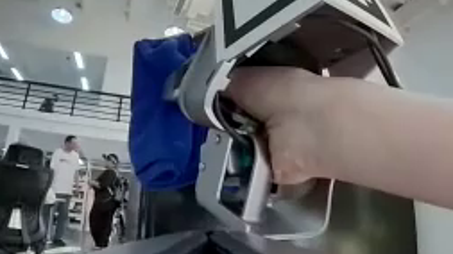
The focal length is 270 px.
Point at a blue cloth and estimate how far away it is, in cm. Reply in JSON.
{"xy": [167, 142], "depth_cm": 22.8}
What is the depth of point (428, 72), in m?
2.159
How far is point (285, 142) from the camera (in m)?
0.142
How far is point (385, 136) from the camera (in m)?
0.110
